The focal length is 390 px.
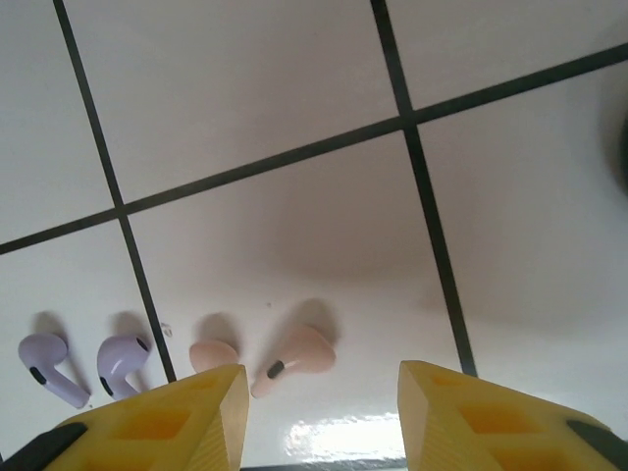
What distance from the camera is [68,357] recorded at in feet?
0.490

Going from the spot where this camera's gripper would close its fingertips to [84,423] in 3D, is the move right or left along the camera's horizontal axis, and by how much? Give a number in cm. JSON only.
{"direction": "left", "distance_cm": 4.0}

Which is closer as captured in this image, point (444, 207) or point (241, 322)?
point (444, 207)

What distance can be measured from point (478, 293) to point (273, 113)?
0.079 metres

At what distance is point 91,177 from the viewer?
0.135 meters

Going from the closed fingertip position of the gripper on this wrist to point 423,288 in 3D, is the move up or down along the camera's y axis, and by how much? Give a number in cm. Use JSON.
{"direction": "up", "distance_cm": 2.0}

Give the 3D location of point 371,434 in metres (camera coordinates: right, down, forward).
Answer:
(0.018, 0.061, 0.121)

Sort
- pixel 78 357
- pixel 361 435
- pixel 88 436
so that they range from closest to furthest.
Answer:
1. pixel 88 436
2. pixel 361 435
3. pixel 78 357

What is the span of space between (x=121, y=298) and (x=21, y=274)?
0.155 feet

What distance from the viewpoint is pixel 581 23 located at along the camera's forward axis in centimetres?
9.3

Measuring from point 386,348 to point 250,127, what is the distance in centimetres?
7.9

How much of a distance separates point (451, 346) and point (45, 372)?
140 millimetres

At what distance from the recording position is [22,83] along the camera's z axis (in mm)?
138

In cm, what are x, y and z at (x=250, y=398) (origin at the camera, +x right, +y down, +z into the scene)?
(-2.1, 5.4, 13.1)

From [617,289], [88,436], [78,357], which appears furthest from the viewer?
[78,357]

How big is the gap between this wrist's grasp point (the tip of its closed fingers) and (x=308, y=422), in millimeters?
42

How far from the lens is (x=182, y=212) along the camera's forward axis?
0.128 metres

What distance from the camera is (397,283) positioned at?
4.44 inches

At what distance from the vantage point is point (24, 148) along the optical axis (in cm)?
14.1

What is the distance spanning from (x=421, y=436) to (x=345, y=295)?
0.049 metres

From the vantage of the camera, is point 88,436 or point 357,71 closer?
point 88,436

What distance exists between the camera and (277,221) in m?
0.120

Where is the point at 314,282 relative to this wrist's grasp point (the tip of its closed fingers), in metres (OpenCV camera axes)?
(-0.002, -0.021, 0.026)

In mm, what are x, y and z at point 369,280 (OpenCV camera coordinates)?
(16, 12, 115)

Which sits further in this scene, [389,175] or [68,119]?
[68,119]

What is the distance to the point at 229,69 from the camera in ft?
0.384

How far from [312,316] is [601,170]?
0.087 metres
